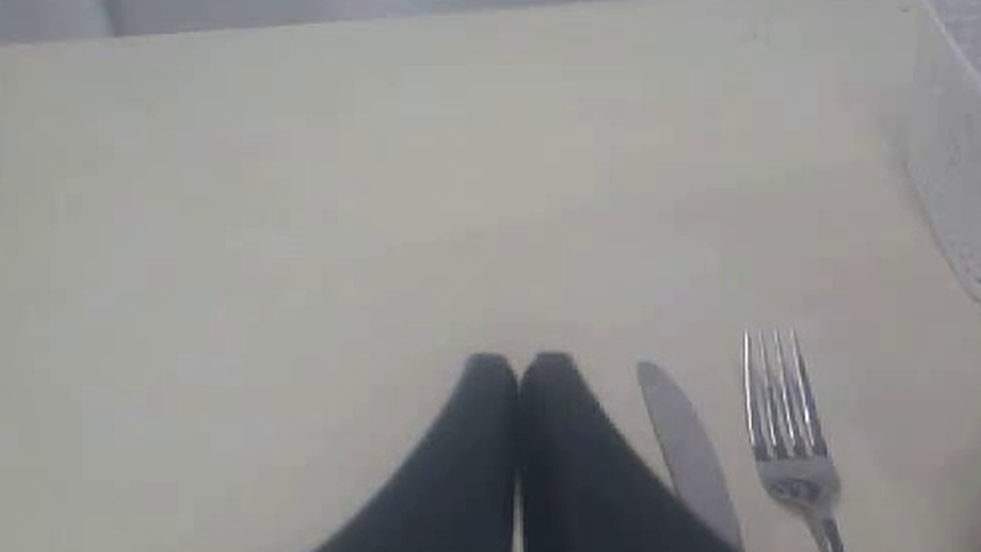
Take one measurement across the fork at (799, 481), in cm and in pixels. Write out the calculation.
Physical size: about 2.6 cm
Endpoints: (767, 491), (836, 471)
Size in pixels = sqrt((836 - 767)^2 + (491 - 471)^2) = 72 px
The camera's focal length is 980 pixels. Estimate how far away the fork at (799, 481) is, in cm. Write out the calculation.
Distance from the camera = focal length * physical size / size in pixels = 980 * 2.6 / 72 = 35.4 cm
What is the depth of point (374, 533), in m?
0.075
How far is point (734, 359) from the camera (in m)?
0.387
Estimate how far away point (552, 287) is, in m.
0.428
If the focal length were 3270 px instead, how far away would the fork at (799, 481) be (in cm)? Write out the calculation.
Distance from the camera = focal length * physical size / size in pixels = 3270 * 2.6 / 72 = 118.1 cm
